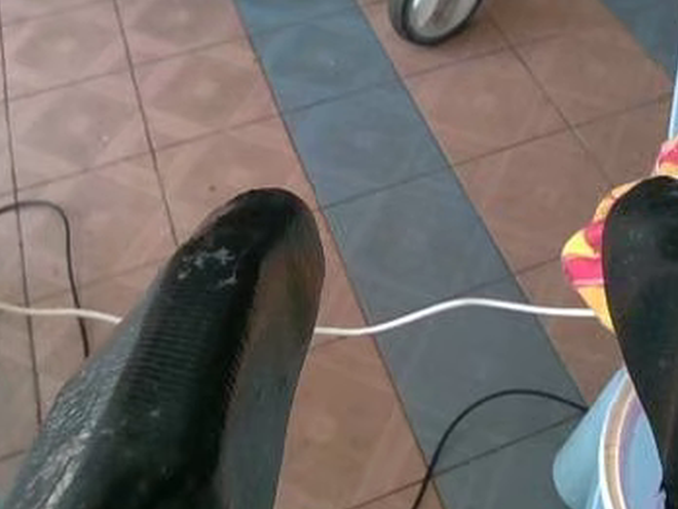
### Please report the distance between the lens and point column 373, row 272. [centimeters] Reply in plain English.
Maybe 102 cm.

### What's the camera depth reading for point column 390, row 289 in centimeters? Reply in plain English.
I'd estimate 101 cm.

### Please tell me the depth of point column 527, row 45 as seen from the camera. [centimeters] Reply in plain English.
The camera is 120 cm from point column 527, row 45.

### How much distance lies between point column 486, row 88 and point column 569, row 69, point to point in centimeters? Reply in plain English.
My estimate is 14 cm.

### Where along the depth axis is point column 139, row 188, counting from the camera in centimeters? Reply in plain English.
113 cm, roughly.

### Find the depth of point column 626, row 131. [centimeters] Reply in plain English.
Around 110 cm.

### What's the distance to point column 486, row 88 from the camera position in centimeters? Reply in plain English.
116 cm.

